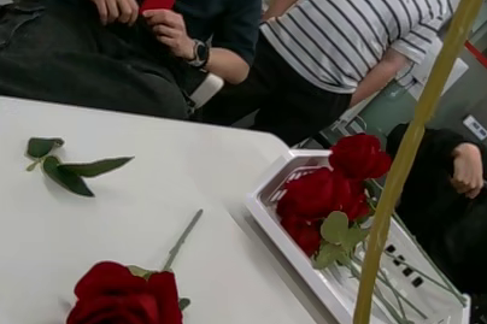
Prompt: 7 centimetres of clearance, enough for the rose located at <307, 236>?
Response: Yep.

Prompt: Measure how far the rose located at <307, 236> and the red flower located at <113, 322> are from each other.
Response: Approx. 38.3 centimetres.

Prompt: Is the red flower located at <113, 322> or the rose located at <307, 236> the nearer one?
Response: The red flower.

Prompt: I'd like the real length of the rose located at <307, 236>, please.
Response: Approx. 6.2 centimetres.

